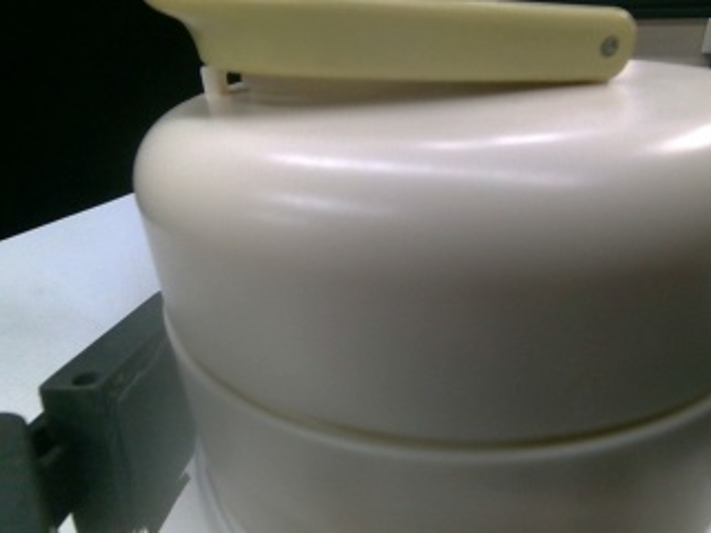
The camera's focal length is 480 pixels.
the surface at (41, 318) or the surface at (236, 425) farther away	surface at (41, 318)
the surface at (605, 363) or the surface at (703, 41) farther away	surface at (703, 41)
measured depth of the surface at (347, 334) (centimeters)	4.8
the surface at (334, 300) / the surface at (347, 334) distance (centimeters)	0.4
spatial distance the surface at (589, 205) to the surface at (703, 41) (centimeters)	129.9
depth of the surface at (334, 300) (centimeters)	4.7
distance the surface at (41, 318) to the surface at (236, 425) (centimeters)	26.5
